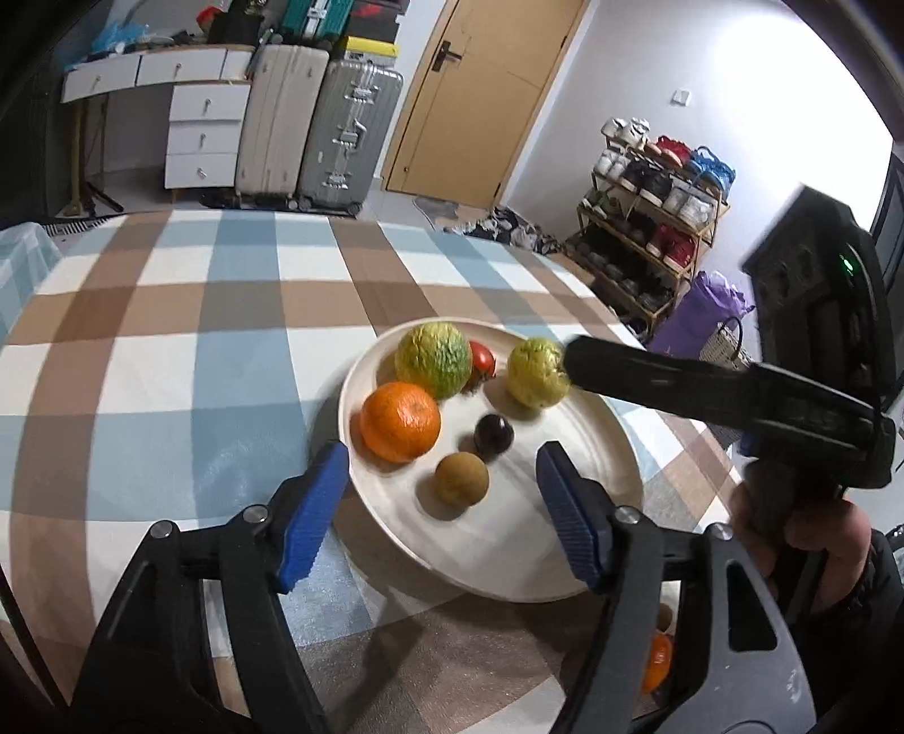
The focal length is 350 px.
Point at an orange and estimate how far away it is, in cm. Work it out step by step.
Position in the image: (400, 421)
Edges: (369, 452), (428, 393)
Size in the image = √((428 - 369)² + (452 - 393)²) = 83 px
Real size ≈ 4.1 cm
Depth = focal length × real size / size in the image = 350 × 4.1 / 83 = 17.3 cm
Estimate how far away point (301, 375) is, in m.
0.20
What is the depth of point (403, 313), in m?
0.29
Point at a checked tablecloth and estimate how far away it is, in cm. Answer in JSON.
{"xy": [170, 350], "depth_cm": 17.4}
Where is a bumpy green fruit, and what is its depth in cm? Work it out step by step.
Position in the image: (434, 358)
Edges: (400, 339), (470, 374)
Size in the image = √((470 - 400)² + (374 - 339)²) = 78 px
Real size ≈ 4.5 cm
Depth = focal length × real size / size in the image = 350 × 4.5 / 78 = 20.2 cm
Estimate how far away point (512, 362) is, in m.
0.24
